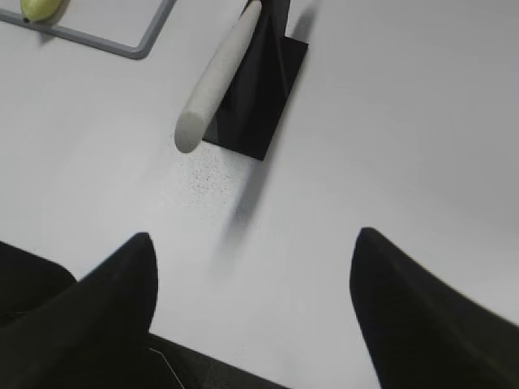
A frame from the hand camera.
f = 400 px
hand lateral shift for the banana at (35, 14): Left by 22.3 centimeters
fingertip plane to the banana at (35, 14): 35.6 centimeters
